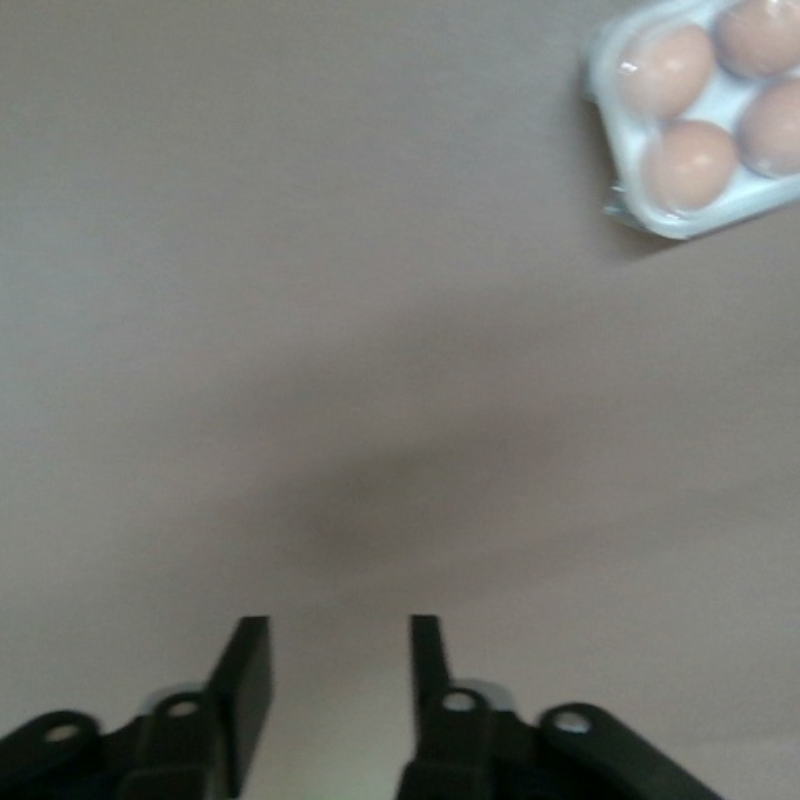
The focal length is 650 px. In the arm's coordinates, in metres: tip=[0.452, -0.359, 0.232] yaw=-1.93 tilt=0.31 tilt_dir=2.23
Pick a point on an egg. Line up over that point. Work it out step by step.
Egg: pixel (795, 124)
Going straight down, the gripper lands at: (427, 374)
Error right in the image: about 0.163 m
Error up in the image: about 0.131 m
Image right, in the arm's axes = (cos(yaw), sin(yaw)) = (cos(-1.93), sin(-1.93)) = (-0.352, -0.936)
Image up, in the arm's axes = (-sin(yaw), cos(yaw)) = (0.936, -0.352)
Move = error right * image right + error up * image up = 0.163 * (-0.352, -0.936) + 0.131 * (0.936, -0.352) = (0.065, -0.199) m
Goal = tip + move = (0.452, -0.359) + (0.065, -0.199) = (0.517, -0.558) m
Distance to move = sqrt(0.065^2 + (-0.199)^2) = 0.209 m
Already lined up (within 0.02 m)? 0.209 >= 0.02, so no
